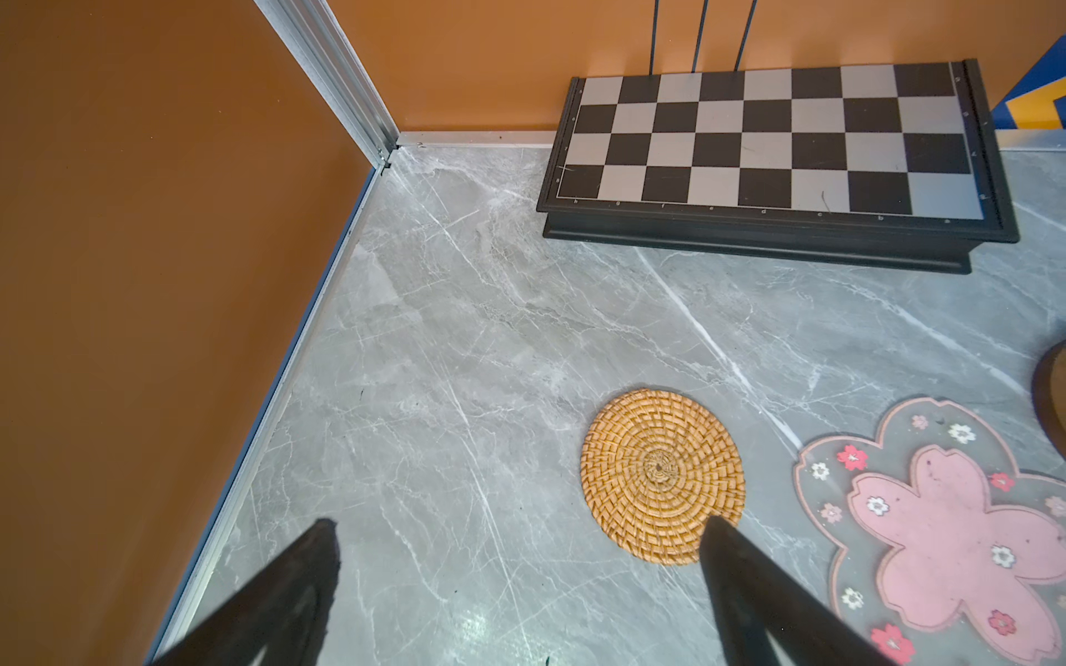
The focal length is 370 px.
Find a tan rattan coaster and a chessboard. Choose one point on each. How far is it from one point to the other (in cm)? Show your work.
Tan rattan coaster: pixel (660, 459), depth ≈ 26.2 cm
Chessboard: pixel (845, 162), depth ≈ 27.9 cm
Offset across the image ≈ 24.8 cm
Depth offset = 27.9 - 26.2 = 1.7 cm
Straight-line distance = sqrt(offset across the image^2 + depth offset^2) = sqrt(24.8^2 + 1.7^2) = 24.9 cm
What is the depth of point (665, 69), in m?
0.354
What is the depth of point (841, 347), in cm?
26.7
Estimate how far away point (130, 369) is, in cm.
30.7
